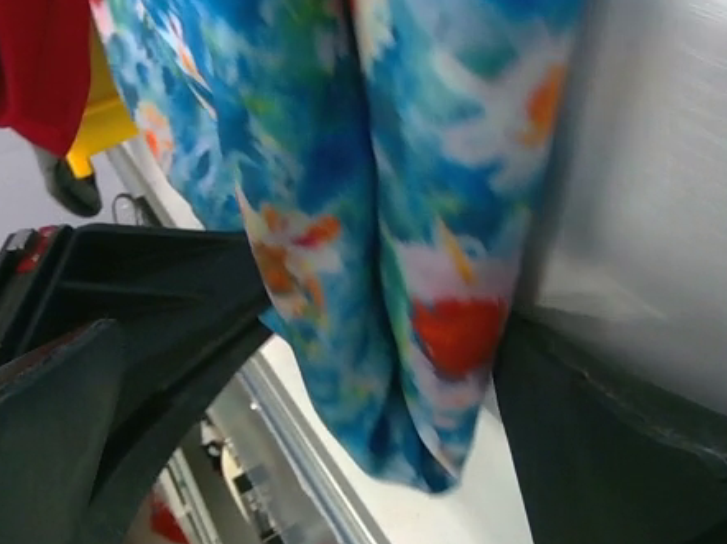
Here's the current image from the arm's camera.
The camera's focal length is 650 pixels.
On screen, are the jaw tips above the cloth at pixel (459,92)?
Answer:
no
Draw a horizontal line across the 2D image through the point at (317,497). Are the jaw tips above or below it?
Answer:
above
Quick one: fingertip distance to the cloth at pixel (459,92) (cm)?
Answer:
7.7cm
